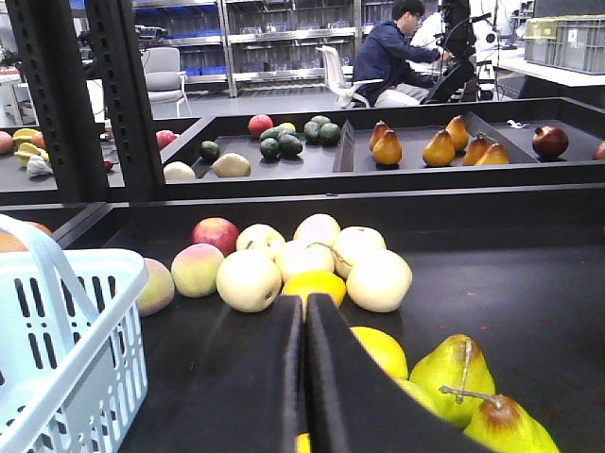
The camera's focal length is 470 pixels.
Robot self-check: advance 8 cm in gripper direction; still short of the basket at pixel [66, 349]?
yep
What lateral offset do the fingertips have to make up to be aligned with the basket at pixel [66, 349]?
16.0 cm left
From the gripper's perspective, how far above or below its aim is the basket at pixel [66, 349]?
13.3 cm down
